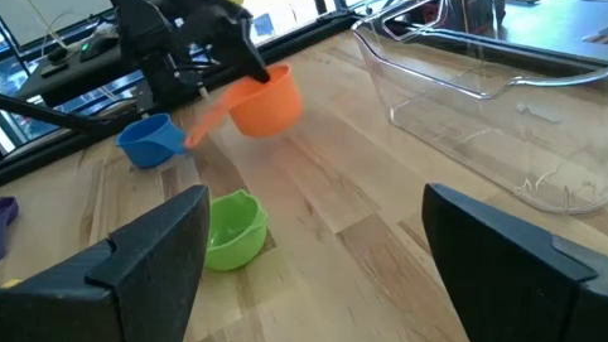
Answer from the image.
In the hand cam, gripper up or down to aim squarely at the green cup at (239,217)?

Down.

Camera view: the green cup at (239,217) left or right of the gripper?

Left.

Ignoring left-right and up-down, how far ahead of the fingers along the gripper's axis is the green cup at (239,217)?

8.4 inches.

Quick one: lateral offset from the jaws to the orange cup at (264,109)?

1.1 inches left.

how much further does the gripper need to advance to be level with the orange cup at (264,109)

12.8 inches.

